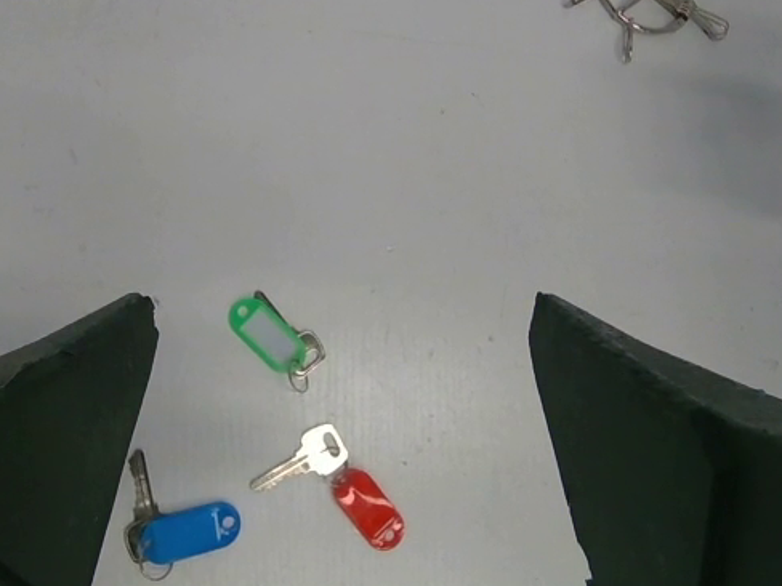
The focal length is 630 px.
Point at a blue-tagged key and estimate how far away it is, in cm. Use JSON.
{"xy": [159, 538], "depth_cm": 30.4}
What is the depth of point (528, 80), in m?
0.42
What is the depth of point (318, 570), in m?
0.33
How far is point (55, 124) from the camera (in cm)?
34.0
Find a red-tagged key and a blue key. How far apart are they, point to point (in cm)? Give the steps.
Red-tagged key: pixel (359, 495), depth ~ 33.2 cm
Blue key: pixel (199, 530), depth ~ 31.0 cm
Difference in the image plane ~ 8.0 cm
Depth difference = 33.2 - 31.0 = 2.2 cm
Straight-line distance = sqrt(difference in the image plane**2 + depth difference**2) = sqrt(8.0**2 + 2.2**2) = 8.3 cm
